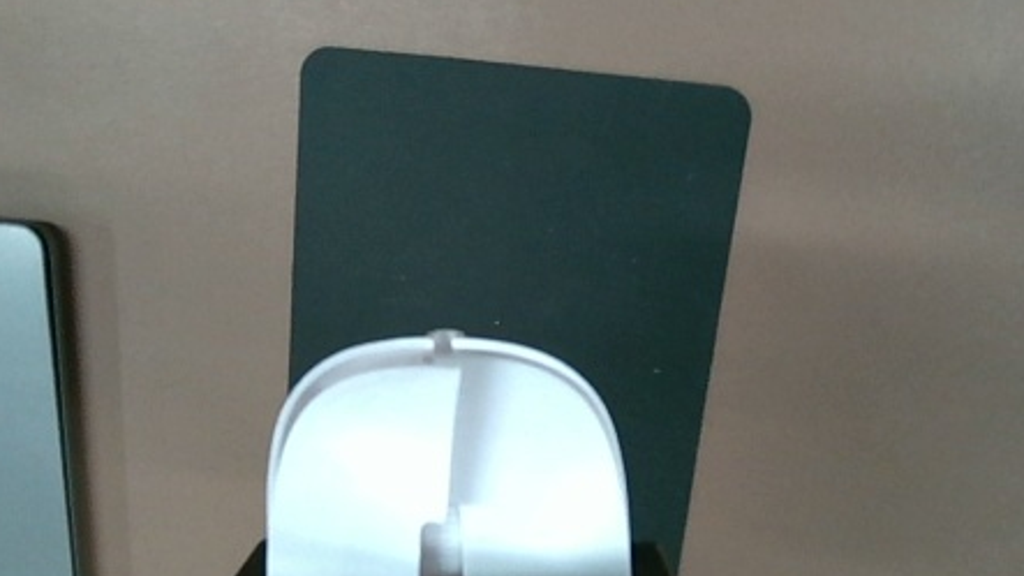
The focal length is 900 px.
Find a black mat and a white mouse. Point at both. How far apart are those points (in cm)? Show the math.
Black mat: pixel (518, 244), depth ≈ 33.7 cm
White mouse: pixel (449, 565), depth ≈ 13.0 cm
Gap across the image ≈ 5.5 cm
Depth gap = 33.7 − 13.0 = 20.7 cm
Straight-line distance = √(gap across the image² + depth gap²) = √(5.5² + 20.7²) = 21.4 cm
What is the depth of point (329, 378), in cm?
13.3
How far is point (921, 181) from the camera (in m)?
0.317
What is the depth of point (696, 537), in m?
0.358
